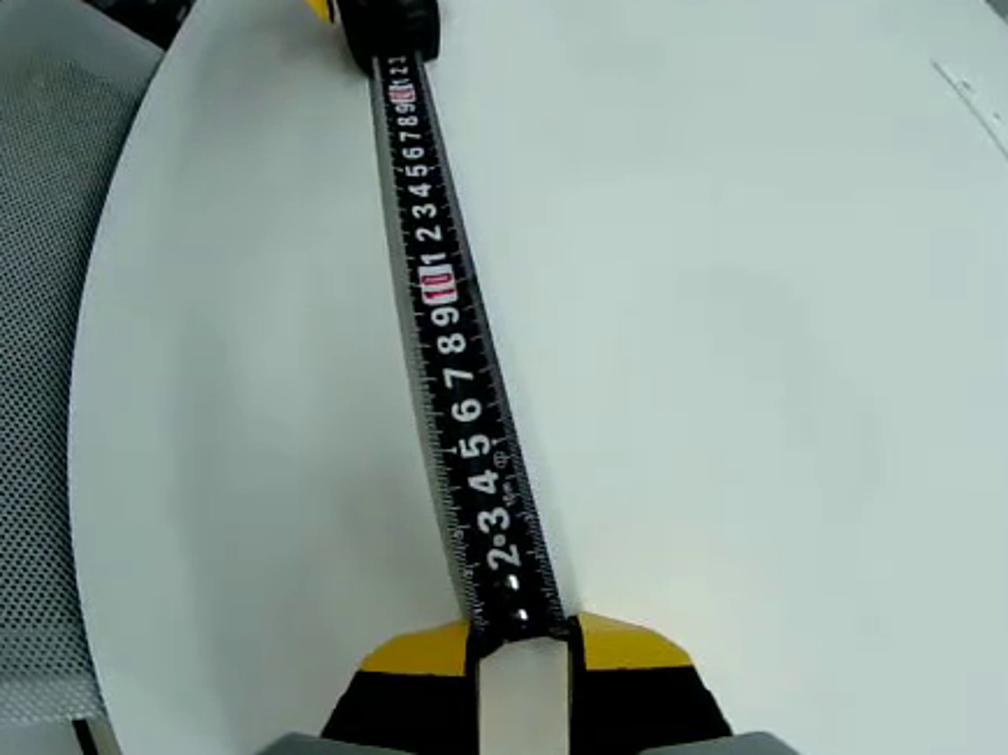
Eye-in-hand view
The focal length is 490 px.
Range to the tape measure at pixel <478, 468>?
The camera is 4.8 in from the tape measure at pixel <478, 468>.
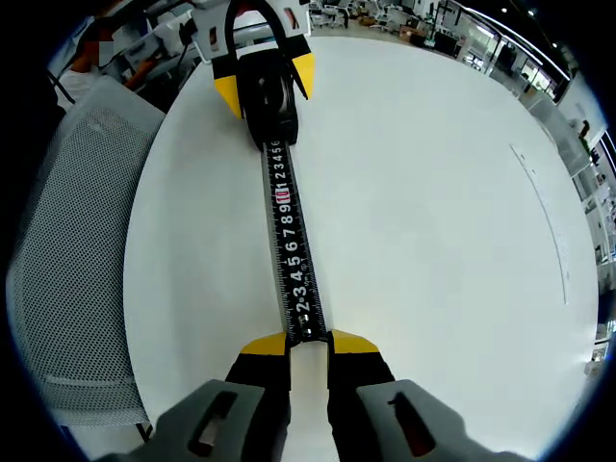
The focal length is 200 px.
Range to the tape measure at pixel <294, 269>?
The camera is 4.9 in from the tape measure at pixel <294, 269>.
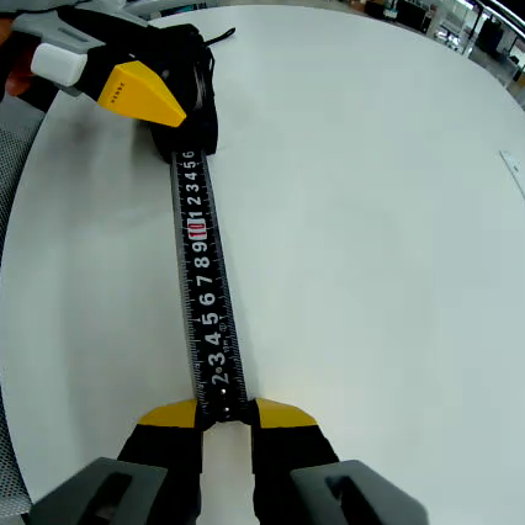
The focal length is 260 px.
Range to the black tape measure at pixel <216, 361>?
The camera is 4.6 in from the black tape measure at pixel <216, 361>.
